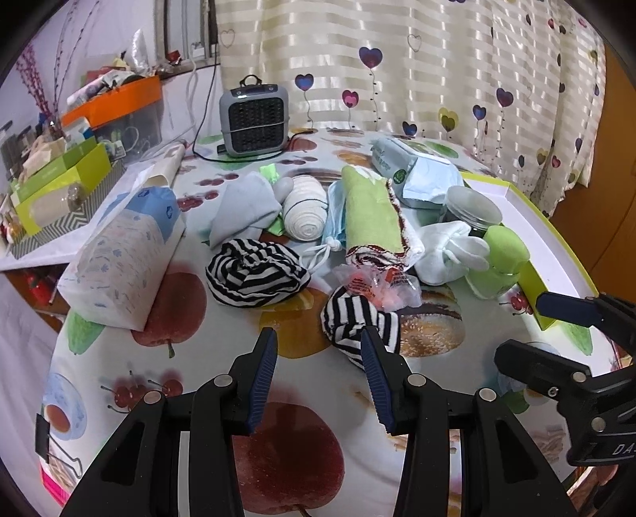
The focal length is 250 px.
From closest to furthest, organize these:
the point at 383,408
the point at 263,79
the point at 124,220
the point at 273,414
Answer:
1. the point at 383,408
2. the point at 273,414
3. the point at 124,220
4. the point at 263,79

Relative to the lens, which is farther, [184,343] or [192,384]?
[184,343]

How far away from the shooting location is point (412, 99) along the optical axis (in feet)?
1.655

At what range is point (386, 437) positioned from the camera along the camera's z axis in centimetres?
12.9

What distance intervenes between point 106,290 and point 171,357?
2.89 inches

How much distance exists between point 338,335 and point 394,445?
8.6 cm

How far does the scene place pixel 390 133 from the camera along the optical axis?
55.5 centimetres

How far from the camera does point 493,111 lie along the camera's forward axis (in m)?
0.497

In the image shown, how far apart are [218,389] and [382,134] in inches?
25.24

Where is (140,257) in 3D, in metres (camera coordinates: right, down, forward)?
(-0.147, -0.011, 0.166)

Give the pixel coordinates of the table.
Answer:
[198,382]

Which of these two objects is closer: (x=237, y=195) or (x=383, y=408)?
(x=383, y=408)

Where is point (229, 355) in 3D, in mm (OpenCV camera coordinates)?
(-66, 63, 166)

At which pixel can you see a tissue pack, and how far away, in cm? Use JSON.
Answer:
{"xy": [123, 258], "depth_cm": 14.8}

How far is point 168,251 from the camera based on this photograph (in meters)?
0.218

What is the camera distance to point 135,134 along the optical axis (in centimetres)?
42.8

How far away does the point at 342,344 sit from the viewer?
15.3cm

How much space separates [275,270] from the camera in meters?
0.183

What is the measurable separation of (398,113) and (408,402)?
2.312 ft
